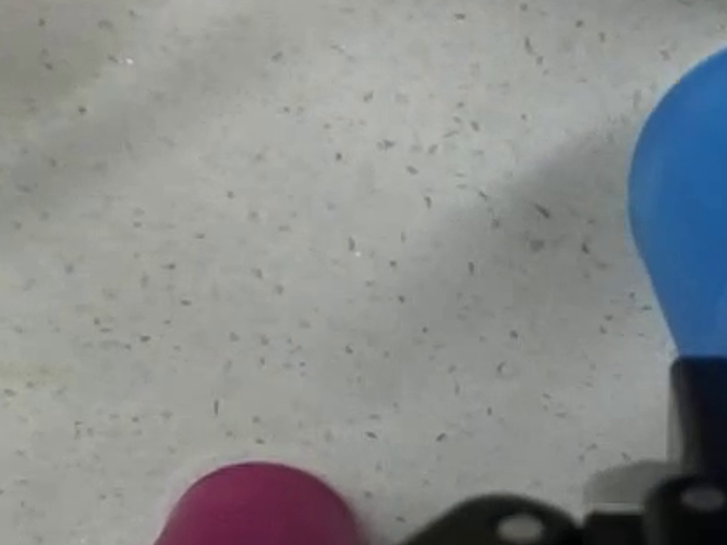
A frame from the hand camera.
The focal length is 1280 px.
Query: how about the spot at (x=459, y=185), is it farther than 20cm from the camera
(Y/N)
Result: Y
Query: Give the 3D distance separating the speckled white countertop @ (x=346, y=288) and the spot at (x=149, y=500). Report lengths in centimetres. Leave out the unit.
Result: 9.2
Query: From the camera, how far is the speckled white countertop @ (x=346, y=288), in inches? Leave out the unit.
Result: 13.8
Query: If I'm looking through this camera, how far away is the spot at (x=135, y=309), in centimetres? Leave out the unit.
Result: 35.7
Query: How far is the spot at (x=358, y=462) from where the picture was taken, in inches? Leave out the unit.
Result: 14.7
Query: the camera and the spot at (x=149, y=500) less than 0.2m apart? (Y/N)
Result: N
